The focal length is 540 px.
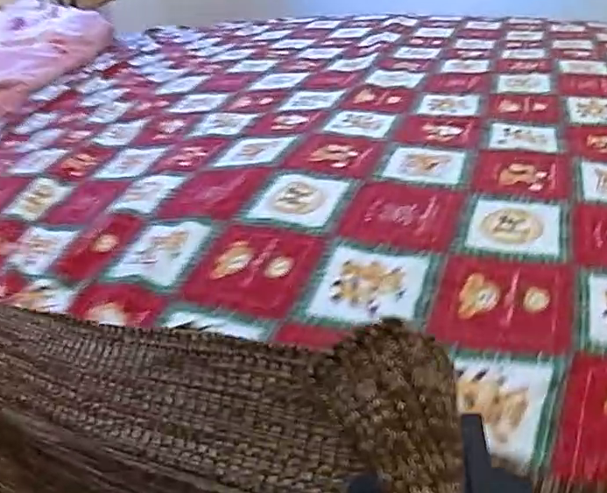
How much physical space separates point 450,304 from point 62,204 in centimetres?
40.2

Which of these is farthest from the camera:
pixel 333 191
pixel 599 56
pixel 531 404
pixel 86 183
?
pixel 599 56

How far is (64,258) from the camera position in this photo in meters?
0.423

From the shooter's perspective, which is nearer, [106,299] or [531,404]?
[531,404]

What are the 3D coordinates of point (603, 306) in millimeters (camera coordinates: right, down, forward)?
(170, 33, 272)

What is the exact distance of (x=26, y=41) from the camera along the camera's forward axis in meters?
0.960

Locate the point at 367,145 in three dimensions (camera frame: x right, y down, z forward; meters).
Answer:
(0.057, -0.093, 0.491)

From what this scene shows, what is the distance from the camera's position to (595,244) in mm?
319

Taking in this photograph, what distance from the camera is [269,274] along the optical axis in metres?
0.351

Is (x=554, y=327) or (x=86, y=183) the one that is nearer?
(x=554, y=327)

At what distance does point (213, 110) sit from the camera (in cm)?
65.0

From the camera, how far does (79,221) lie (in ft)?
1.549

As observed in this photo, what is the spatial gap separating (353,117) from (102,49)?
78.7cm

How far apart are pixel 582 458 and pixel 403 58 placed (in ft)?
2.126

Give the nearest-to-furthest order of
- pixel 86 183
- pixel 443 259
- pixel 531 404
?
pixel 531 404, pixel 443 259, pixel 86 183

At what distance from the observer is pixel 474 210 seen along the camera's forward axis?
0.375 metres

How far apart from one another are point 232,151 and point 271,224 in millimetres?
159

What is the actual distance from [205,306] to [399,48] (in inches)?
23.46

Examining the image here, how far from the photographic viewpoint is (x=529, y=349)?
0.257m

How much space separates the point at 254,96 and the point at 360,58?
0.186 metres

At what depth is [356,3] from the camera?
1.645 m

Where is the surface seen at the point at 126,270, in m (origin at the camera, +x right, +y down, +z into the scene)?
(-0.133, 0.015, 0.388)

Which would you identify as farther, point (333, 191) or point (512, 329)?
point (333, 191)
